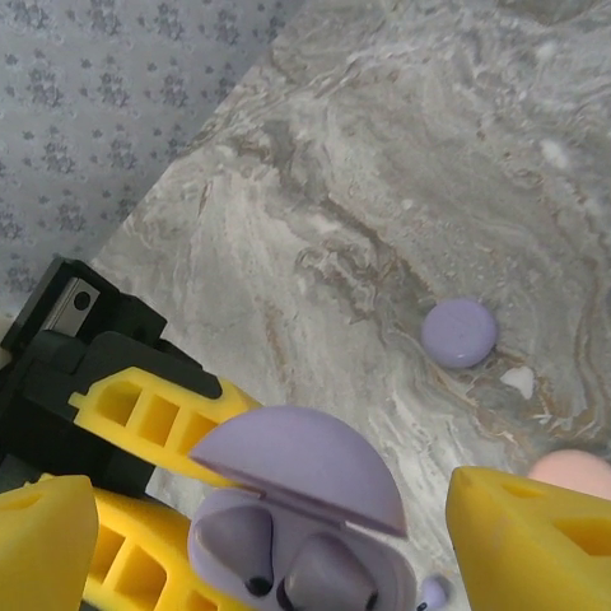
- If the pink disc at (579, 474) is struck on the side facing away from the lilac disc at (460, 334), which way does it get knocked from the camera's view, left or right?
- left
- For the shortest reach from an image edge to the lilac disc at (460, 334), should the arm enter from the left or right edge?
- right
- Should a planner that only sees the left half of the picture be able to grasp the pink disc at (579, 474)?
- no
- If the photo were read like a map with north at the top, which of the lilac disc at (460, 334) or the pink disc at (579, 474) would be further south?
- the pink disc
